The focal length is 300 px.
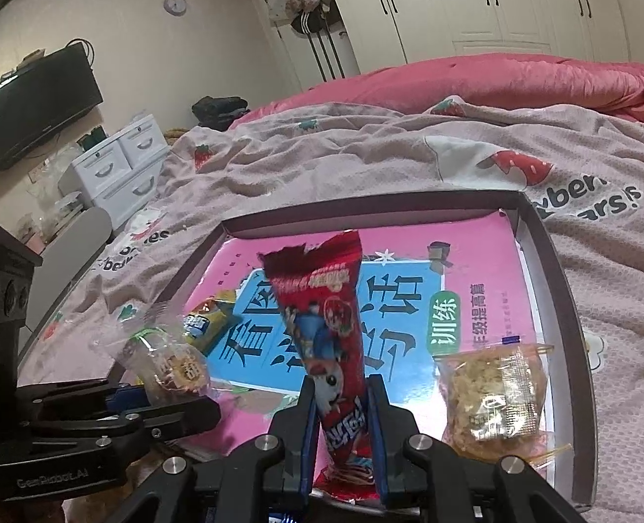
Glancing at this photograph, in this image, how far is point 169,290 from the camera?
25.7cm

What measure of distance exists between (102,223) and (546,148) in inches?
56.95

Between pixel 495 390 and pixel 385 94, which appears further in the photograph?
pixel 385 94

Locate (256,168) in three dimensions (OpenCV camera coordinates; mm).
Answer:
(-104, -147, 455)

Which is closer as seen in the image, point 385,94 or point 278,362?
point 278,362

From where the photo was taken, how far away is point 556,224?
18.7 cm

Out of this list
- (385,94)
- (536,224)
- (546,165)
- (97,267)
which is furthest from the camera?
(385,94)

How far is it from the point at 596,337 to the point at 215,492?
7.73 inches

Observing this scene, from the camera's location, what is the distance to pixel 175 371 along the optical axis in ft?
0.470

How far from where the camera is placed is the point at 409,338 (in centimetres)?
16.5

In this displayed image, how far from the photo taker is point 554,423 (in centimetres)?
9.3

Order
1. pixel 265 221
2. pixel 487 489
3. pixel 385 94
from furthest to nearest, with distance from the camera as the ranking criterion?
pixel 385 94 → pixel 265 221 → pixel 487 489

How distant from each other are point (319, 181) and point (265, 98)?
9.324ft

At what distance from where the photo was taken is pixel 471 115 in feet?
1.258

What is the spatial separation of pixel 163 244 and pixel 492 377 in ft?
1.361

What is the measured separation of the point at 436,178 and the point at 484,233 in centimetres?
12.6

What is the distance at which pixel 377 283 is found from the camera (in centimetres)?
20.9

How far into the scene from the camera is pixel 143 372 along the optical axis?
0.454 ft

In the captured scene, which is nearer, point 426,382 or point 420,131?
point 426,382

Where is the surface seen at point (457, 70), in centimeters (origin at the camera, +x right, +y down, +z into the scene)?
(28.9, -44.6, 53.5)

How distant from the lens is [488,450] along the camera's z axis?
0.278 feet

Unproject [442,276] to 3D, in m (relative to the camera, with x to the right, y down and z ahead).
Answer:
(0.082, 0.009, 0.196)

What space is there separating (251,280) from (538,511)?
0.845 ft
